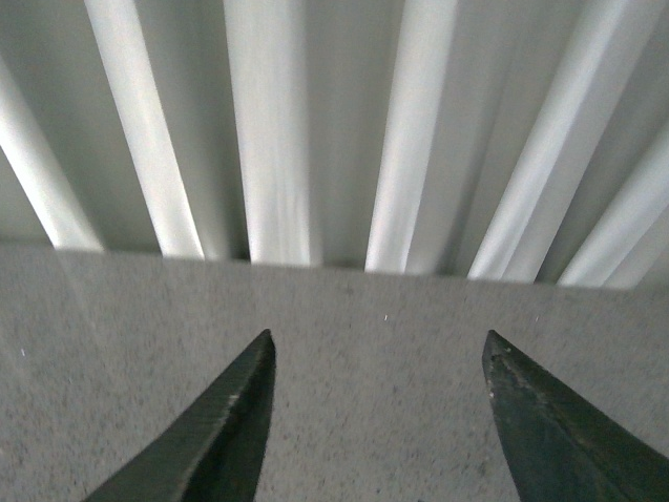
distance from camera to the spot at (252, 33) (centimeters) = 36.4
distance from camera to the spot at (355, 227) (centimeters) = 53.9
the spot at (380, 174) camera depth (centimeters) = 46.5
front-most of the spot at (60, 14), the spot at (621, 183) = spot at (60, 14)
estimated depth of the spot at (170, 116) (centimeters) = 42.0
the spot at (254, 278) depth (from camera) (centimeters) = 53.0
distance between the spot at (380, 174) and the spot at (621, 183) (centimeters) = 27.0
